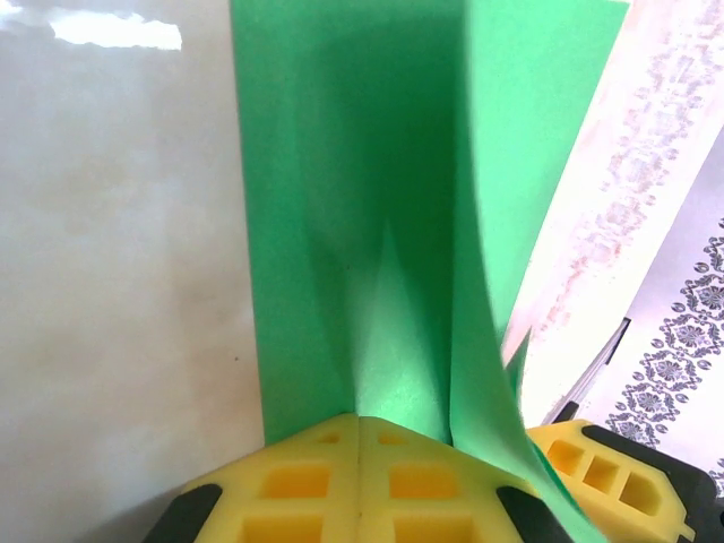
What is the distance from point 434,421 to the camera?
126mm

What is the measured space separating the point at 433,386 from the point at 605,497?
61mm

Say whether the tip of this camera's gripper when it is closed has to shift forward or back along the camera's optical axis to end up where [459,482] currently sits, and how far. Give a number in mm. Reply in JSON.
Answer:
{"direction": "back", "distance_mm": 28}

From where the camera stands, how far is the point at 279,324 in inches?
2.49

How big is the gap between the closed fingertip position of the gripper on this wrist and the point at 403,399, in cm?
1.6

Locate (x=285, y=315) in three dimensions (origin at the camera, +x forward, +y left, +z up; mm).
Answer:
(63, 10, -6)

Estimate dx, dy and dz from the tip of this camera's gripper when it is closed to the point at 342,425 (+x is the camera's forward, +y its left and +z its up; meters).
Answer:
(-0.009, 0.003, 0.006)

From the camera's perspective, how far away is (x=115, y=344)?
44 mm

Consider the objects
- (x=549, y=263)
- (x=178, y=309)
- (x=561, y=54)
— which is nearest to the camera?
(x=178, y=309)

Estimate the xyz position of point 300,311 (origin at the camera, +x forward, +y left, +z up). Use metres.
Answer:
(0.066, 0.008, -0.005)

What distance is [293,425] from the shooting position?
3.03 inches

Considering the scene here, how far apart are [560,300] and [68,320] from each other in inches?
8.06

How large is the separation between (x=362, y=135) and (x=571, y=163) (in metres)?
0.093

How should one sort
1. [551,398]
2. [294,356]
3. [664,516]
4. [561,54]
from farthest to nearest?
1. [551,398]
2. [664,516]
3. [561,54]
4. [294,356]

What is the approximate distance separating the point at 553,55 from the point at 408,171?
47 mm

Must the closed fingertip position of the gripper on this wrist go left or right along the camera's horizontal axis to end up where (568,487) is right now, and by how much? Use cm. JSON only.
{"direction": "right", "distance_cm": 6.1}

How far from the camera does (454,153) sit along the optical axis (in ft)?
0.258

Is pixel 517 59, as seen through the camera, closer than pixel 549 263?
Yes

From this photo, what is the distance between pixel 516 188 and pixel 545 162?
0.049 ft

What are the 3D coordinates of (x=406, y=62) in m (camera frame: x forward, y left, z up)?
(0.061, -0.007, 0.029)

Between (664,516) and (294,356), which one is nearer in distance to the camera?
(294,356)

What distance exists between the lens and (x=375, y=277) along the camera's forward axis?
0.077 m

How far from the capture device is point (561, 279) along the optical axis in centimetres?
18.8

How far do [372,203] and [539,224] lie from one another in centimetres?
8.0

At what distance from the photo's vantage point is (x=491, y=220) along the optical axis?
103 millimetres

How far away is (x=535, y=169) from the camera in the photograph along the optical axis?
11.0cm

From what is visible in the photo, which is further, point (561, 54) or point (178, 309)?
point (561, 54)
